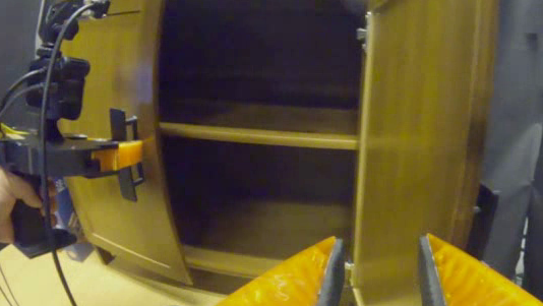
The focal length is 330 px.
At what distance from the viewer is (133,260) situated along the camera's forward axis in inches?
19.13

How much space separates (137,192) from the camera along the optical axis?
43.5cm

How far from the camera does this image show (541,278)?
62.0 centimetres

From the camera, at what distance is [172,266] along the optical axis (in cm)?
46.3

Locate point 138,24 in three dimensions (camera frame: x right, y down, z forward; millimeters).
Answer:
(-183, -169, 366)

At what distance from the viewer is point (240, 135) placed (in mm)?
372

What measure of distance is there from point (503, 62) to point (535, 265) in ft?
2.277

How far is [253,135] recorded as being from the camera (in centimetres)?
36.6

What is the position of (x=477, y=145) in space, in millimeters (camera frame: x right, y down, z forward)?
(90, -2, 124)

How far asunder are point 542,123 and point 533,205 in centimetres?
28.1

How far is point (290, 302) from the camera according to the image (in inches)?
4.21

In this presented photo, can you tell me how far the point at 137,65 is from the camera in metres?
0.381

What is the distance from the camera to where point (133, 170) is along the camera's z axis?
421mm

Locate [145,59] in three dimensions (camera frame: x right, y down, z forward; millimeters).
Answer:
(-165, -121, 375)
